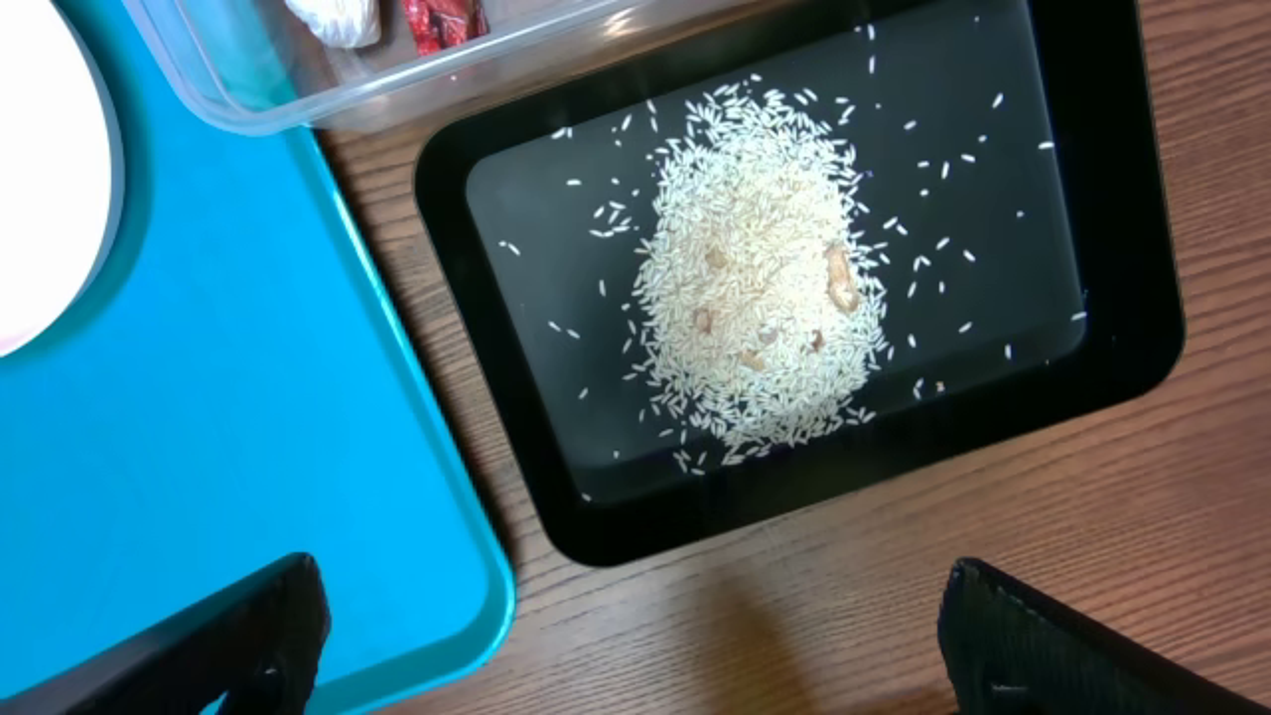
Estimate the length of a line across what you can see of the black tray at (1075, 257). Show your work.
Actual span ≈ 28.2 cm
Edge pixels: (479, 358), (1152, 136)
Span in pixels = √((1152 − 479)² + (358 − 136)²) = 709 px
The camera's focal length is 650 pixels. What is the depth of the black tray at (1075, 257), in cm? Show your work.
Distance from the camera = focal length × actual span ÷ span in pixels = 650 × 28.2 ÷ 709 = 25.9 cm
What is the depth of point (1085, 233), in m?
0.280
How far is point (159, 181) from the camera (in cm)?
26.9
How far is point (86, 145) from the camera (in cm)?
25.9
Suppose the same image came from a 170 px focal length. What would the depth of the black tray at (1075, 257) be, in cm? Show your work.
Distance from the camera = focal length × actual span ÷ span in pixels = 170 × 28.2 ÷ 709 = 6.8 cm
